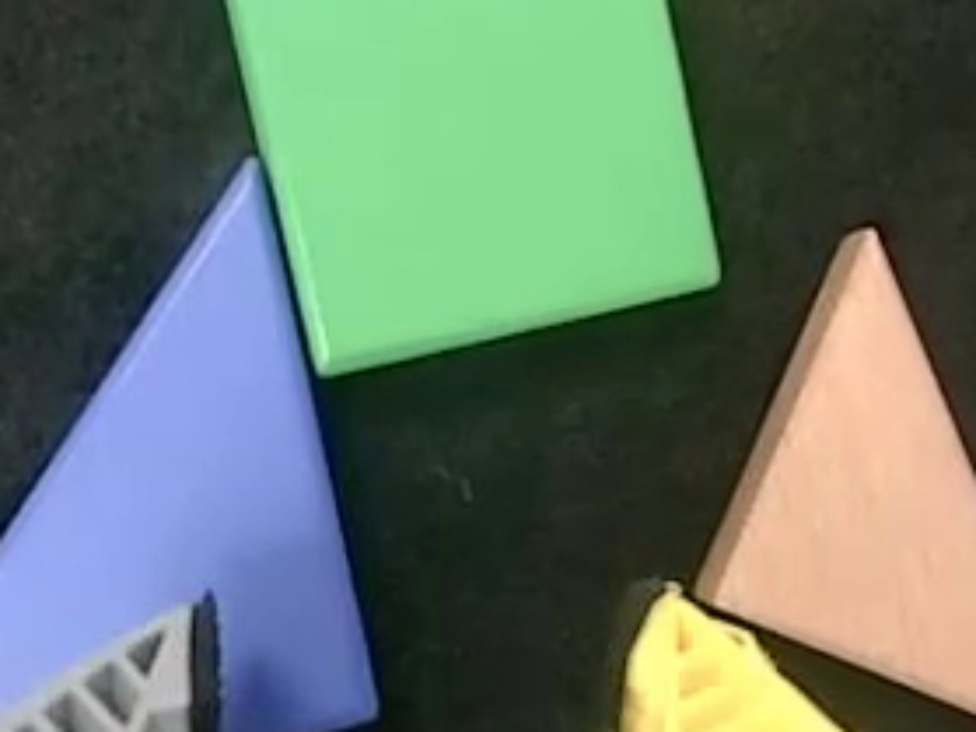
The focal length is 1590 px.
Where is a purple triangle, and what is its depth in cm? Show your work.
Pixel: (152, 523)
Endpoints: (32, 492), (376, 714)
Apparent size = √((376 − 32)² + (714 − 492)²) = 409 px
Real size ≈ 3.4 cm
Distance from the camera = focal length × real size / apparent size = 1590 × 3.4 / 409 = 13.2 cm
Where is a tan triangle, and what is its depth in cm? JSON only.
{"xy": [869, 523], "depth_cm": 13.5}
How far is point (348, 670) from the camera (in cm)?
13.2
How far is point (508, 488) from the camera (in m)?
0.142
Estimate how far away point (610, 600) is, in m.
0.142
